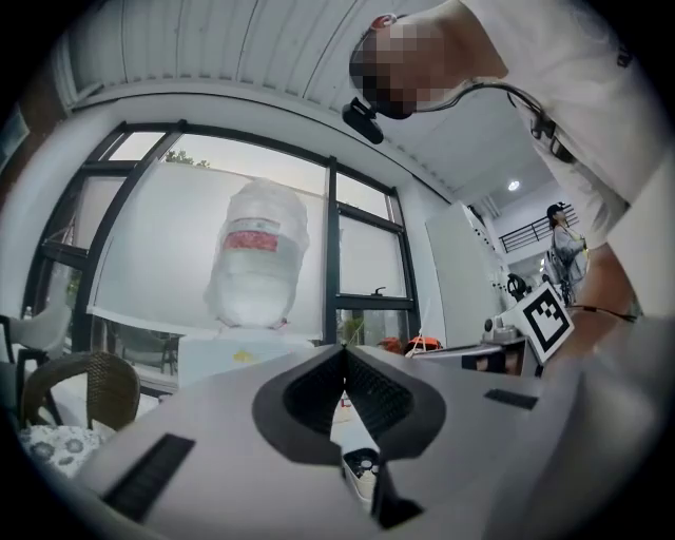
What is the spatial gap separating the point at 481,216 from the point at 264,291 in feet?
26.68

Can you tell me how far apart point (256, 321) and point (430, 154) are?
2530 millimetres

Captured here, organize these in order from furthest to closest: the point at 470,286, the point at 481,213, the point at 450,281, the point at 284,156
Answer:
the point at 481,213 > the point at 284,156 > the point at 450,281 > the point at 470,286

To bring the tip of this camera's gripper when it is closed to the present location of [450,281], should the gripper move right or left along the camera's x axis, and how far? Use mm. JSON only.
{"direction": "right", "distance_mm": 923}

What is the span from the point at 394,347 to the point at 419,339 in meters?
0.25

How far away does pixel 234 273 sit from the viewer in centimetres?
34.8

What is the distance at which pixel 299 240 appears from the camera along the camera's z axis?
0.49m

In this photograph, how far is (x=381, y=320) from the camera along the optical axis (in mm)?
1345

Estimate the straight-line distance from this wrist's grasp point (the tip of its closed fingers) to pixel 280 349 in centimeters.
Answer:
26.5

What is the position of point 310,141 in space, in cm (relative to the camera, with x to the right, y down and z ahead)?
(-30.3, -130.3, 135.9)

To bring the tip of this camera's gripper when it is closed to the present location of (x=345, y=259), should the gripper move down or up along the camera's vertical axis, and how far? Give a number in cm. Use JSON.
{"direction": "up", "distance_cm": 12.3}

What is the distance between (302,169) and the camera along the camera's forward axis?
1.41 m

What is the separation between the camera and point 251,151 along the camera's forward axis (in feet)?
3.94

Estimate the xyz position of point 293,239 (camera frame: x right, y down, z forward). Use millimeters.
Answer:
(-141, -88, 467)

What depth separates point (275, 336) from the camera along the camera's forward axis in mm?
380

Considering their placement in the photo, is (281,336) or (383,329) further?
(383,329)

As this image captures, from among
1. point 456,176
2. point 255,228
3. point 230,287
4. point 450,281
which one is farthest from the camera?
point 456,176

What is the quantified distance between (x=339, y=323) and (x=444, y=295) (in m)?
0.92

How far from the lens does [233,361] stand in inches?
9.91

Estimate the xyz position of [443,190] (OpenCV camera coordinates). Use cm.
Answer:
(157.0, -119.4, 202.2)

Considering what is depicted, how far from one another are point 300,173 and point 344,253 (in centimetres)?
91.0

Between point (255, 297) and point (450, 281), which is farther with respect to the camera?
point (450, 281)

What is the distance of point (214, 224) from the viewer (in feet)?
2.92

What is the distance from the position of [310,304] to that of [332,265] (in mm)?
313

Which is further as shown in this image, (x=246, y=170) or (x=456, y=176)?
(x=456, y=176)

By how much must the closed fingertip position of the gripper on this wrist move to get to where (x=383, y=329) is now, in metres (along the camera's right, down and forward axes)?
(0.375, 0.489, 1.221)

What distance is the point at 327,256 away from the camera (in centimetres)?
112.7
